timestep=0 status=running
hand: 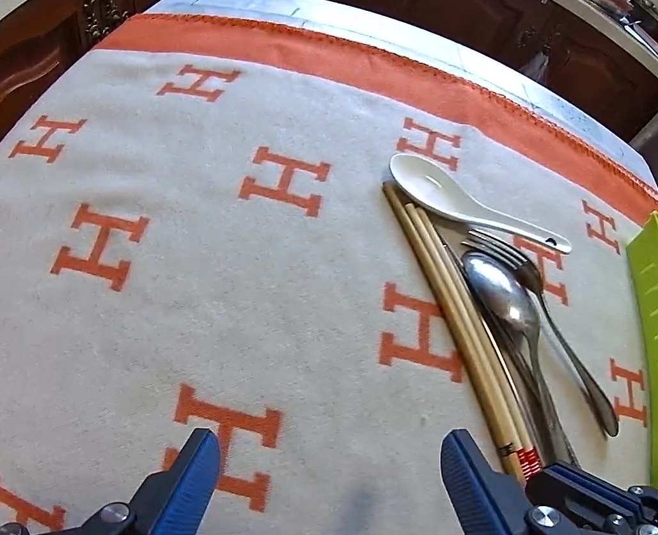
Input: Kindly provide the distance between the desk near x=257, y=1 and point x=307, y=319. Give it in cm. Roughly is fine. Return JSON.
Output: {"result_cm": 38}
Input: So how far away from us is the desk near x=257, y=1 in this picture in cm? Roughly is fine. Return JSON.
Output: {"result_cm": 37}
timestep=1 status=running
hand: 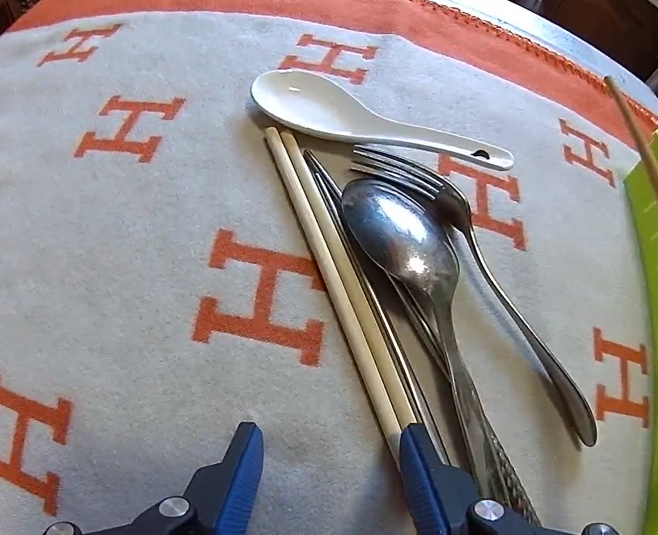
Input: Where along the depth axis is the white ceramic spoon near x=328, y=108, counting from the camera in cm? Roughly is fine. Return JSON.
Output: {"result_cm": 18}
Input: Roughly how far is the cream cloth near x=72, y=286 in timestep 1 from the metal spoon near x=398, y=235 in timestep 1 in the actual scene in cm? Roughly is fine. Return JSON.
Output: {"result_cm": 13}
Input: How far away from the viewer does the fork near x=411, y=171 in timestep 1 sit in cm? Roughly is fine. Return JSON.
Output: {"result_cm": 17}
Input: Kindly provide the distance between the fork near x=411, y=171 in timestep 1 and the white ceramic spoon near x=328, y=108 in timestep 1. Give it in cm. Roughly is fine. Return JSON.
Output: {"result_cm": 5}
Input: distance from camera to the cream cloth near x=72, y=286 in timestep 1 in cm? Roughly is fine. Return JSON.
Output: {"result_cm": 13}
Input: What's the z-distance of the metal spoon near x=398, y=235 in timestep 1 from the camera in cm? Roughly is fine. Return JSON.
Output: {"result_cm": 15}
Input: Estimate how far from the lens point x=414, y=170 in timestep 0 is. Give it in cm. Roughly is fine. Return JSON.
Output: {"result_cm": 24}
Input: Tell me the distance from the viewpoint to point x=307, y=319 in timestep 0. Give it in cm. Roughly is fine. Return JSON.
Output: {"result_cm": 18}
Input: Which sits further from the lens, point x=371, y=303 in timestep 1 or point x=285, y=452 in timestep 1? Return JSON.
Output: {"result": "point x=371, y=303 in timestep 1"}
